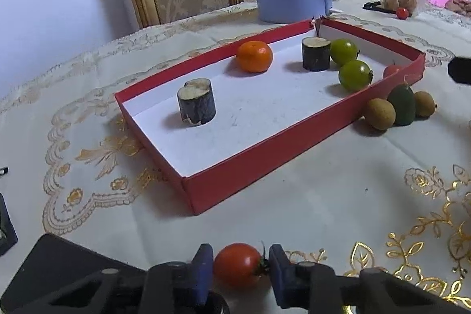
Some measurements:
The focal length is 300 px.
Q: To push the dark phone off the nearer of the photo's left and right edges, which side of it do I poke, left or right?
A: right
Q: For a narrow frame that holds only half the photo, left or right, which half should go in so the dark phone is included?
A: left
